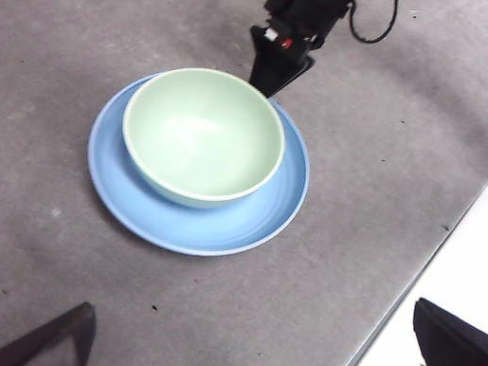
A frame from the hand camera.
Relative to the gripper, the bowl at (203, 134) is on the left.
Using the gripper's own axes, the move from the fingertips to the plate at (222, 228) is 0.034 metres to the left, 0.090 metres down and 0.273 metres forward.
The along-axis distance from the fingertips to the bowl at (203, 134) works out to 0.345 metres.
